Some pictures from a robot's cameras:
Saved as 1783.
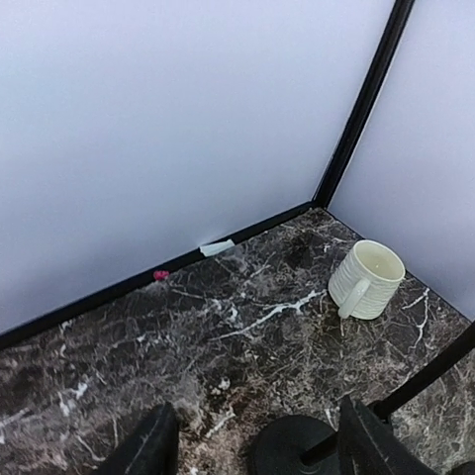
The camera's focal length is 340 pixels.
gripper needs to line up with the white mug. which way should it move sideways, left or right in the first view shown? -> right
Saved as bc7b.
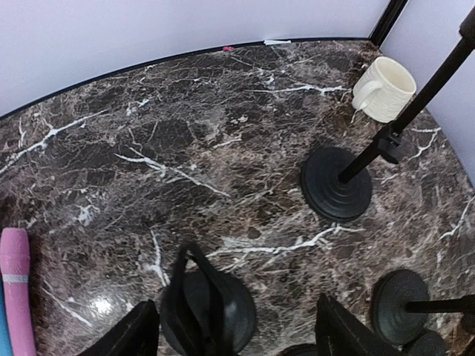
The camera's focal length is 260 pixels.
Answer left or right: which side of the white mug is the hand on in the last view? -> left
